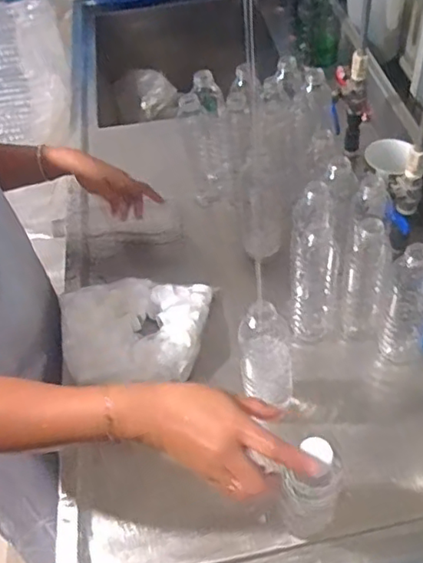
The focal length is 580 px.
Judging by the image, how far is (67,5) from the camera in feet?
4.940

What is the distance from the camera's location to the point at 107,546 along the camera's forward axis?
2.274 feet

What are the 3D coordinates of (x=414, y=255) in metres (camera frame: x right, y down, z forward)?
(0.238, -0.030, 0.667)

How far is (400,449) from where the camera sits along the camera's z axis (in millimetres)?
738

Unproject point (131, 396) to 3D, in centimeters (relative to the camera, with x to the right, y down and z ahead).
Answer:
(-7.4, 10.8, 55.9)

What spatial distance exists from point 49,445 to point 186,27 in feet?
4.012

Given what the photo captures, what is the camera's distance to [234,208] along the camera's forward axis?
1.035 m

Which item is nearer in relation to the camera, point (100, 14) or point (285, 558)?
point (285, 558)

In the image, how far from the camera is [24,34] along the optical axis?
4.406 ft

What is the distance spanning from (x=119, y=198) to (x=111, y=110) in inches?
24.03

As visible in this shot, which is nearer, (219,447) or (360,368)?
(219,447)

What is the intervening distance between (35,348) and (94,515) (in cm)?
26.2

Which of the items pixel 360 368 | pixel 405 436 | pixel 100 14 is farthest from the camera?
pixel 100 14

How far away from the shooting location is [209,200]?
3.469ft

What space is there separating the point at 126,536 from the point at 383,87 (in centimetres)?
81.1

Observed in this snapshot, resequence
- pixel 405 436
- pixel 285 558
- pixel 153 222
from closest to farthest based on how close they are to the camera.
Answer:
pixel 285 558, pixel 405 436, pixel 153 222

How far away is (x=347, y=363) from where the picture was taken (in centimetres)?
84.1

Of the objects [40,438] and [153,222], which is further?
[153,222]

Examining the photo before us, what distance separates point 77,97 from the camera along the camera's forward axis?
1214 mm

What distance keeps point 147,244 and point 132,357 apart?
261mm

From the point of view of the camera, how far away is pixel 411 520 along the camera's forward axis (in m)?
0.680

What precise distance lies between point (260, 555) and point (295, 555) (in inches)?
1.56

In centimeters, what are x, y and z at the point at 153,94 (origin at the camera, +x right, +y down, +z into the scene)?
(-13.5, -44.9, 139.6)
